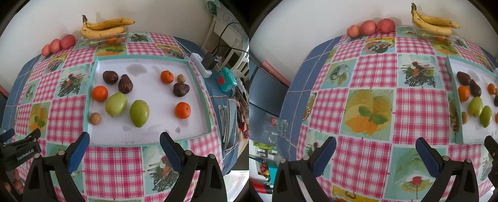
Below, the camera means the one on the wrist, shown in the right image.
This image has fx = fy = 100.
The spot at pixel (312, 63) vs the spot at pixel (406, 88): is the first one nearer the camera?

no

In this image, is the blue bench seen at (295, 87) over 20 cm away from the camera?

yes

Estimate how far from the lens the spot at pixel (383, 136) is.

The depth is 18.4 cm.

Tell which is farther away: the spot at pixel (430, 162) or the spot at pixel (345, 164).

The spot at pixel (345, 164) is further.

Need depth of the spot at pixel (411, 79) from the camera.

About 21.2 cm.

